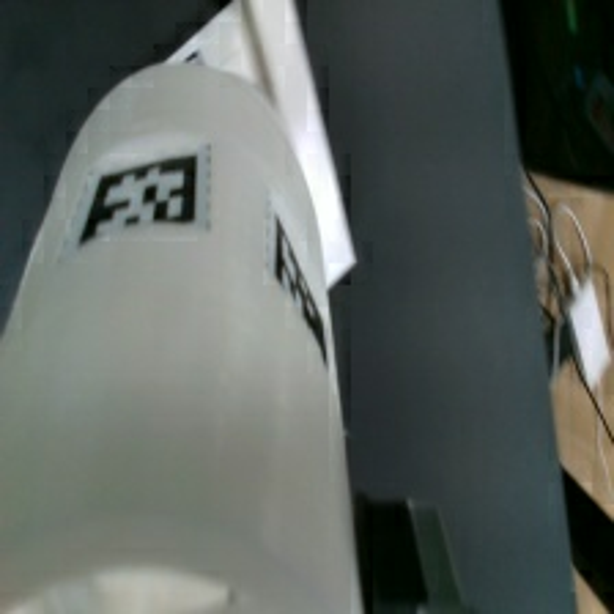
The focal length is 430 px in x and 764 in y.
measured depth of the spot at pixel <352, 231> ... 0.313 m
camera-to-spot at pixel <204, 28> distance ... 0.260 m
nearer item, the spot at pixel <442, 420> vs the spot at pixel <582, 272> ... The spot at pixel <442, 420>
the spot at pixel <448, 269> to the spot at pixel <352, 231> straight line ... 0.082 m
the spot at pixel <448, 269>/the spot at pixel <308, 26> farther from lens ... The spot at pixel <448, 269>
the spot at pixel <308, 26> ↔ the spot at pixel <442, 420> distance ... 0.204 m
